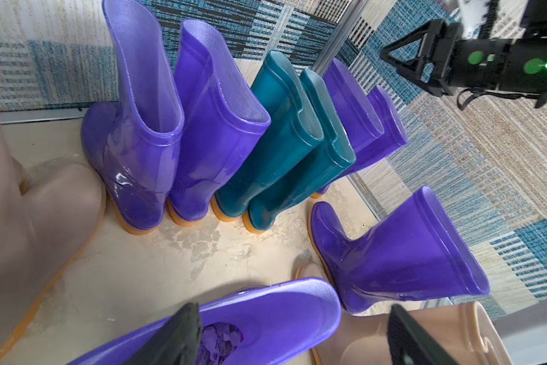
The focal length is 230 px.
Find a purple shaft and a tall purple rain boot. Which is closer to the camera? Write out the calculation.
Purple shaft: at (132, 128), depth ≈ 18.9 cm
Tall purple rain boot: at (411, 260), depth ≈ 36.4 cm
Depths: 18.9 < 36.4
Closer to the camera: purple shaft
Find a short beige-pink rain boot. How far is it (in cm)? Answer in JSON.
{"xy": [65, 201], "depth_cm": 30.8}
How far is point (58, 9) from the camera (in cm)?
32.6
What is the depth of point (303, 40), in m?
0.682
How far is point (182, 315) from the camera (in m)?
0.084
